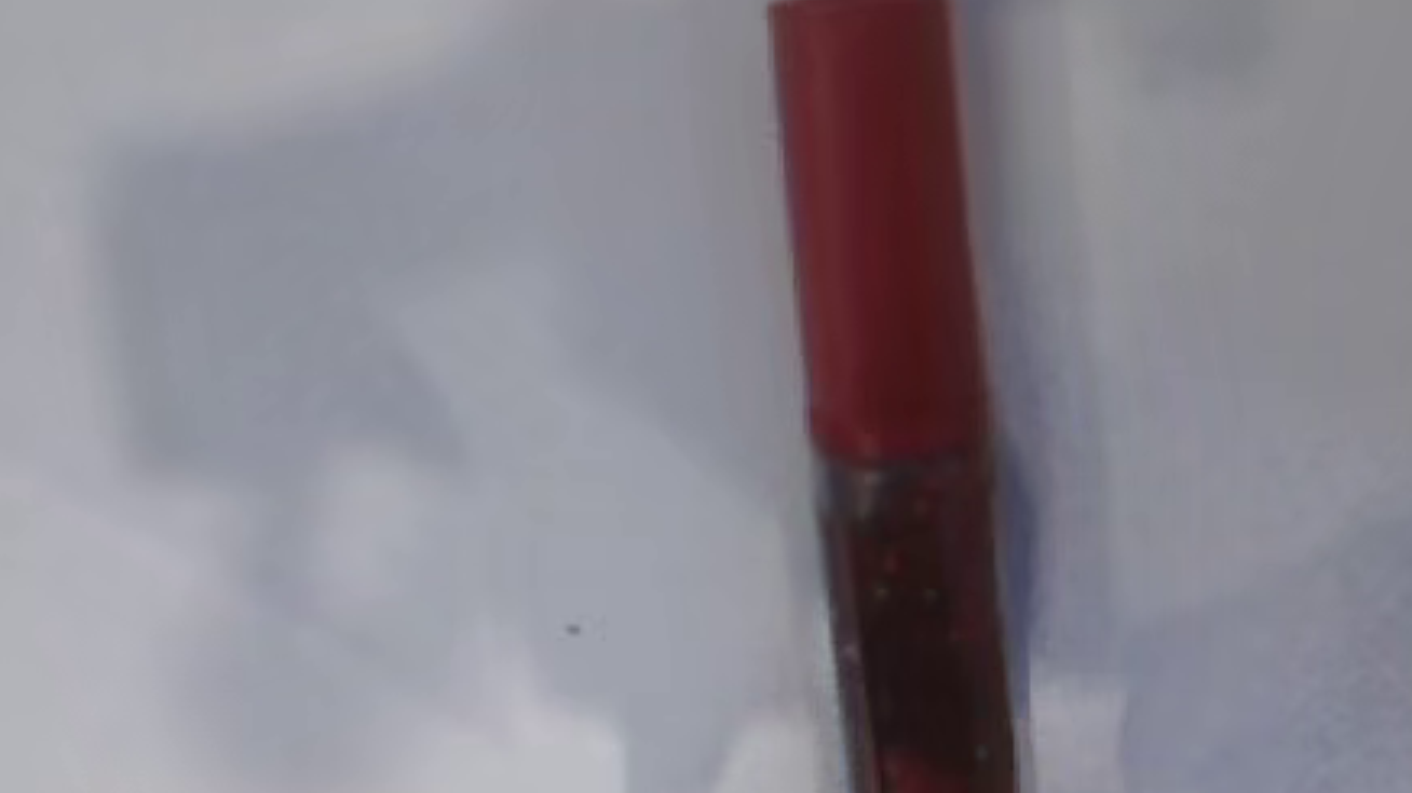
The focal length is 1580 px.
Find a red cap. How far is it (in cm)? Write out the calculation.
Location: (885, 234)
Edge pixels: (790, 231), (964, 214)
Size in pixels = √((964 - 790)² + (231 - 214)²) = 175 px
Real size ≈ 1.2 cm
Depth = focal length · real size / size in pixels = 1580 · 1.2 / 175 = 10.8 cm
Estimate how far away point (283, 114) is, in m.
0.118
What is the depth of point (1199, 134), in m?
0.117
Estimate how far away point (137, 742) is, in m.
0.136
